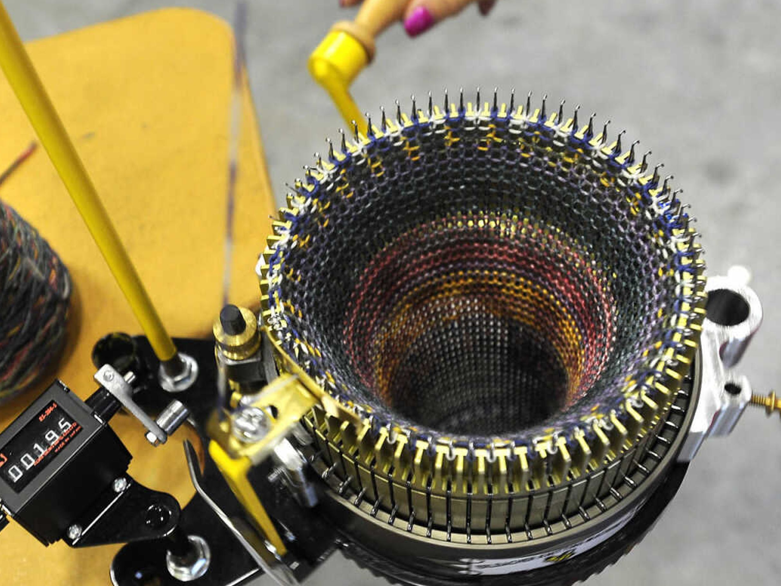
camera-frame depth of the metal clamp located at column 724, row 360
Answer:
~35.1 centimetres
